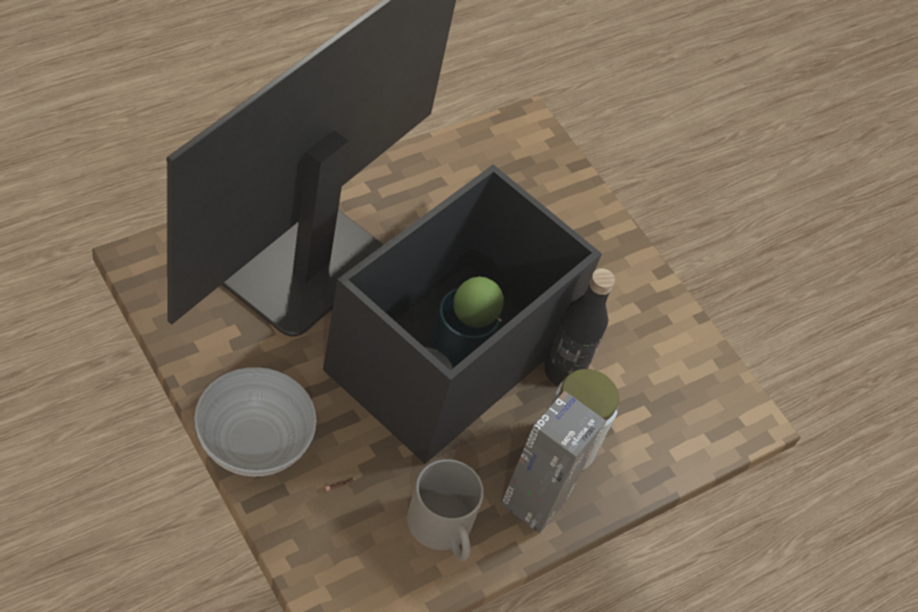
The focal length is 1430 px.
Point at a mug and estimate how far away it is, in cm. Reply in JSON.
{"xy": [448, 499], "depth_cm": 191.4}
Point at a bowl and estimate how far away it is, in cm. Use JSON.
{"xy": [255, 421], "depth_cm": 193.3}
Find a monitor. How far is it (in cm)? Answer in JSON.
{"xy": [299, 168], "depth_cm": 187.3}
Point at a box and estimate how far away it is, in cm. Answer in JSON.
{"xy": [552, 461], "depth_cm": 177.8}
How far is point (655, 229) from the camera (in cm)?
324.8
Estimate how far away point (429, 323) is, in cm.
207.1
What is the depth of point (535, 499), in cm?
186.2
